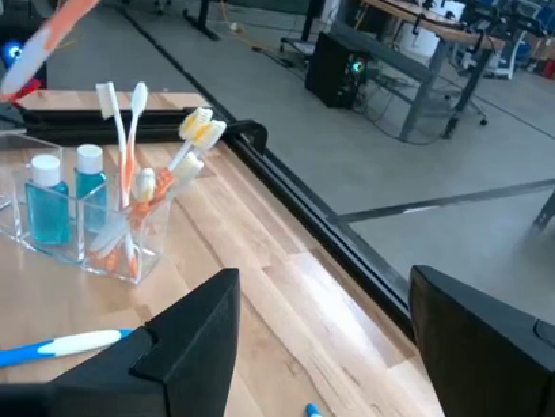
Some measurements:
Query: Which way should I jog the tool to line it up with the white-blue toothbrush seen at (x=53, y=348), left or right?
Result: left
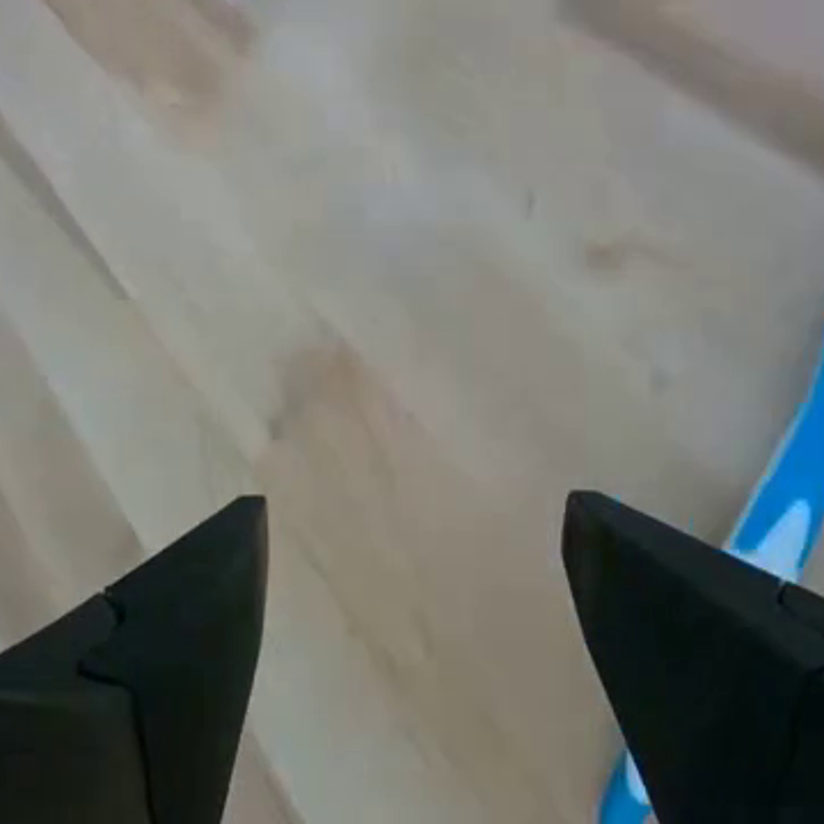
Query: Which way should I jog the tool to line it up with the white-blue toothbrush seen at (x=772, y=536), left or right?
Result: right
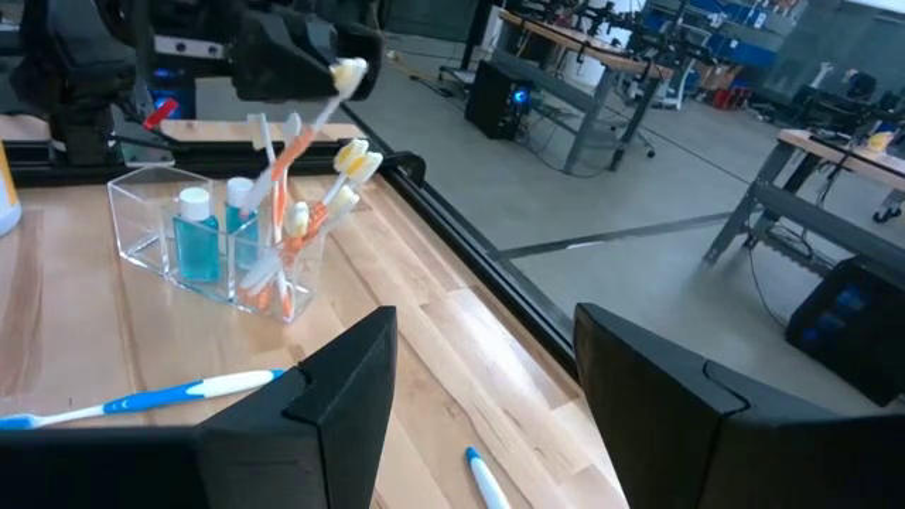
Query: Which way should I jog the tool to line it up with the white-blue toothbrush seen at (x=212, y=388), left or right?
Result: left
